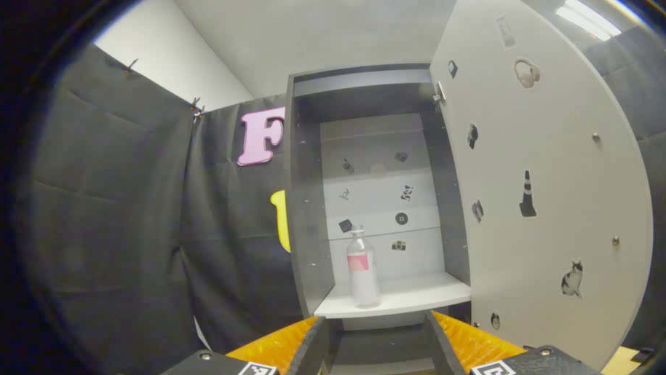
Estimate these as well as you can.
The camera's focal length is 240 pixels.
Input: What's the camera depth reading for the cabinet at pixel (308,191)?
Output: approximately 629 mm
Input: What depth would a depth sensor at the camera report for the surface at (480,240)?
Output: approximately 355 mm
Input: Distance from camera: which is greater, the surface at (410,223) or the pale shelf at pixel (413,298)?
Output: the surface at (410,223)
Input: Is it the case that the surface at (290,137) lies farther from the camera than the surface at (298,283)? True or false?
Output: true
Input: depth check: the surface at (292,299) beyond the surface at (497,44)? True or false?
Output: true
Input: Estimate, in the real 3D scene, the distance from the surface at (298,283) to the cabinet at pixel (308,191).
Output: approximately 280 mm
